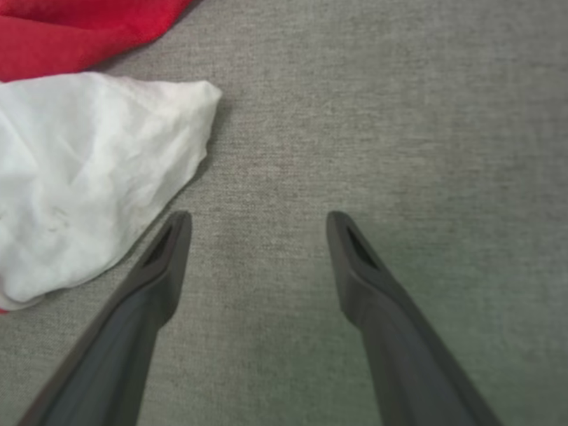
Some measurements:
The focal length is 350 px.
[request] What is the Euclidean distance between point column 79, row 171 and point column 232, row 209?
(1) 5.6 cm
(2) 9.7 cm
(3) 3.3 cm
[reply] (1)
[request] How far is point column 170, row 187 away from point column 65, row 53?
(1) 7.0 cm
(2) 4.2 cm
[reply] (1)
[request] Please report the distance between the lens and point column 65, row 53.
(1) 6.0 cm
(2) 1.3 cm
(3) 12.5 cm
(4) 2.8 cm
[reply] (3)
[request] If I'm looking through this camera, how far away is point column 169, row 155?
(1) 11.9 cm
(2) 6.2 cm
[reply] (1)
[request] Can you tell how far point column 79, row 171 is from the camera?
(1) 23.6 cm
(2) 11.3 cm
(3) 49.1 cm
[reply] (2)
